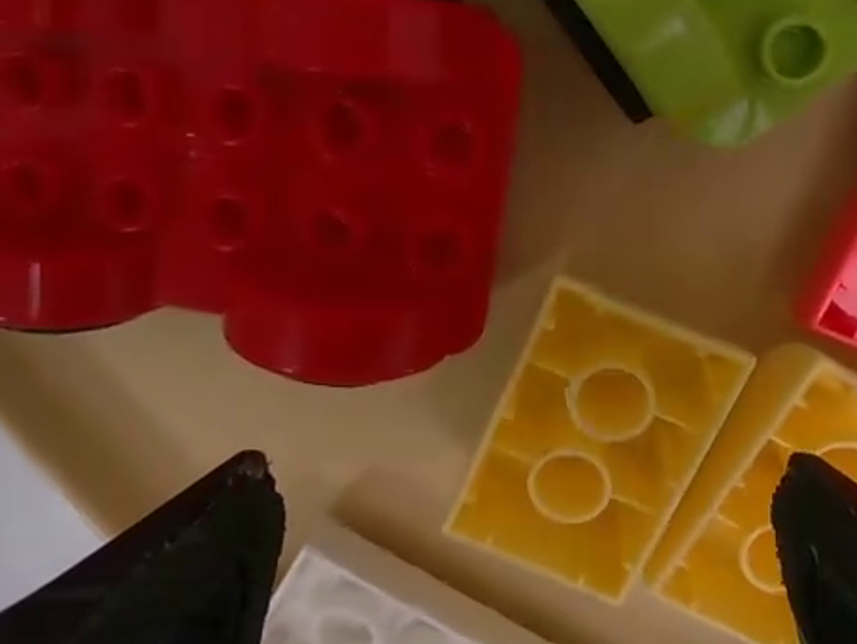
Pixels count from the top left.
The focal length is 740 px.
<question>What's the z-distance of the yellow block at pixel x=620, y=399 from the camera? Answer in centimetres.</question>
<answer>11.5 centimetres</answer>
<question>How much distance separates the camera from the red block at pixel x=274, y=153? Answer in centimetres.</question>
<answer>10.4 centimetres</answer>
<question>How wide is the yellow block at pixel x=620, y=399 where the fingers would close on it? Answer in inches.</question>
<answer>1.2 inches</answer>
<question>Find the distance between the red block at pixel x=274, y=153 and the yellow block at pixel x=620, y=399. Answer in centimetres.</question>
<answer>6.4 centimetres</answer>
